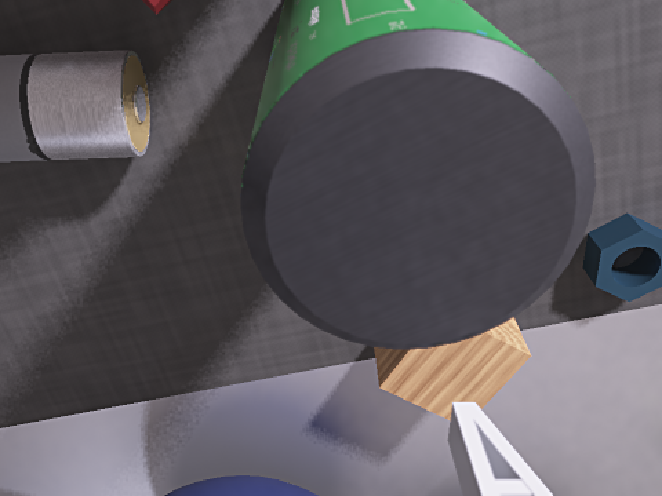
1. Tell me the end-effector-frame translation to the battery.
Left 5 cm, up 2 cm, forward 11 cm.
2. From the tips of the fingers, how far is it to the can?
Around 6 cm.
3. What forward distance along the tool axis separates the fingertips from the nut?
Around 13 cm.
4. How far must I push the gripper forward so the fingertips line up with the block at (454, 369)?
Around 11 cm.
5. In the direction the gripper is pointing, how far off is the point at (305, 403)?
Around 14 cm.
